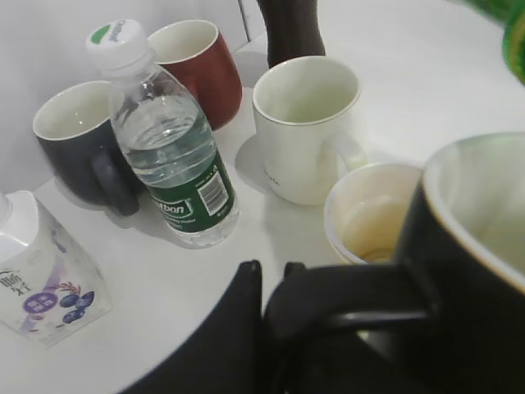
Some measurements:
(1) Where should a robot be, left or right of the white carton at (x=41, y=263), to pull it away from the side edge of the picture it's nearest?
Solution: Right.
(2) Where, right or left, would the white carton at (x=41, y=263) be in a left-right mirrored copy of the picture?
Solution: Right.
